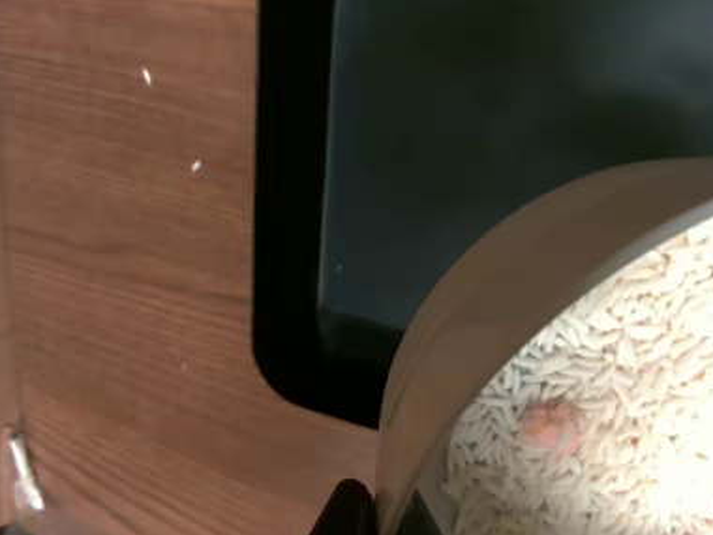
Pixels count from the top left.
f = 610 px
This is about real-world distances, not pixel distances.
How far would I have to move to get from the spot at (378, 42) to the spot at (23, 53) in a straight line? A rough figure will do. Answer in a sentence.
The direct distance between the spot at (378, 42) and the spot at (23, 53) works out to 203 mm.

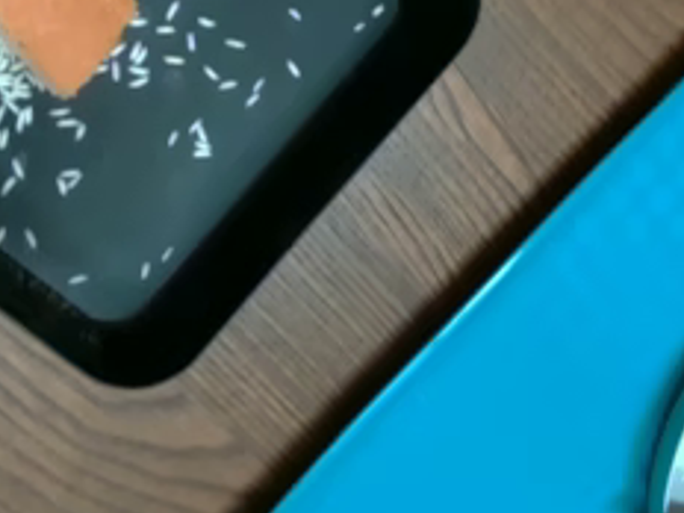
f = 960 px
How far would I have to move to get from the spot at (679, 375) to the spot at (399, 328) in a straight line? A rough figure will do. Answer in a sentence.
The direct distance between the spot at (679, 375) and the spot at (399, 328) works out to 151 mm.

